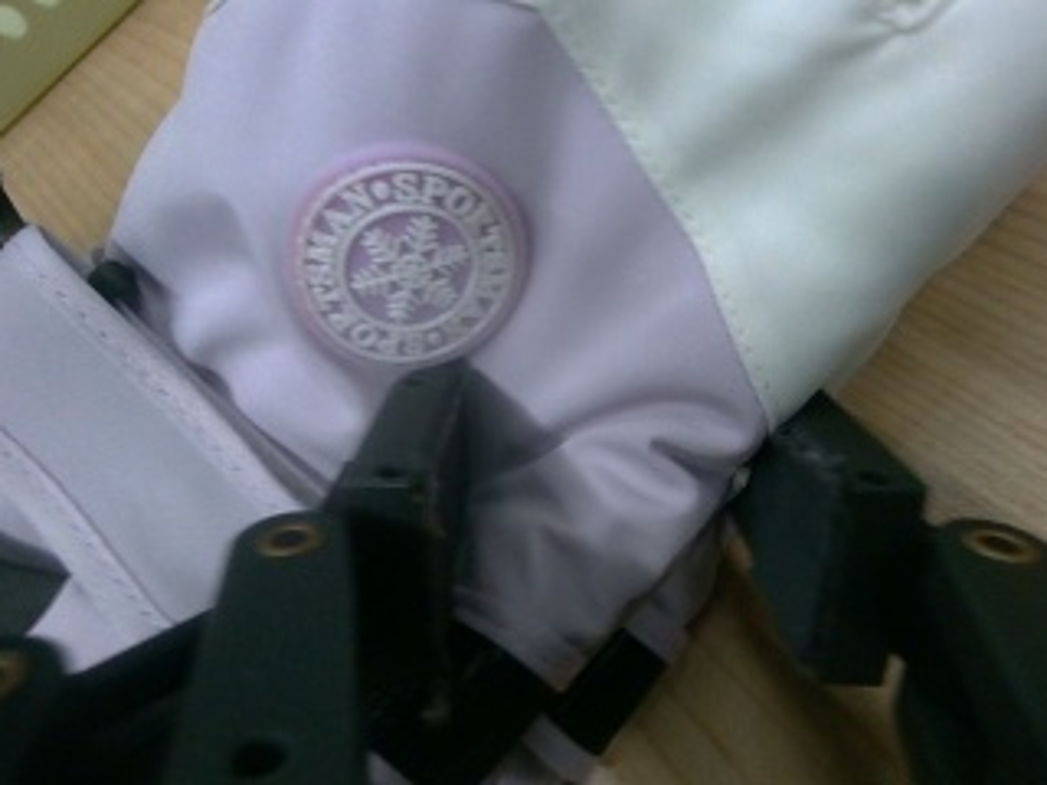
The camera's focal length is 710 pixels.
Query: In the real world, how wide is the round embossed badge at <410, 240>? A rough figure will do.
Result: 0.03 m
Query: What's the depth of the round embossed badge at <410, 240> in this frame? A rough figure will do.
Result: 0.09 m
